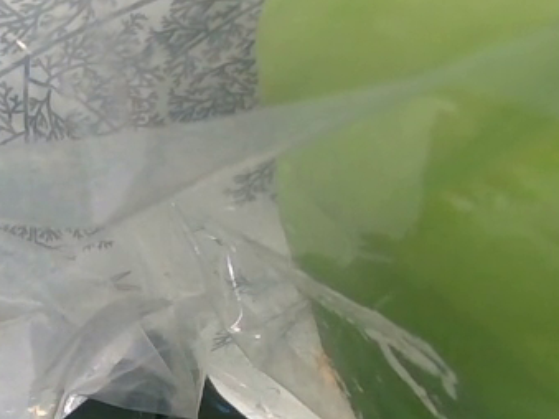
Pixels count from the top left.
1. Is pixel (109, 33) in front of pixel (422, 182), as seen from the camera? Yes or no?
Yes.
2. Along the viewing direction, how far away is pixel (23, 162)? Answer in cm.
About 11.9 centimetres.
3. How far is it from pixel (109, 33) over to pixel (111, 127)? Answer in cm.
About 1.8 centimetres.
4. depth of pixel (187, 50)
Answer in cm.
About 11.4 centimetres.
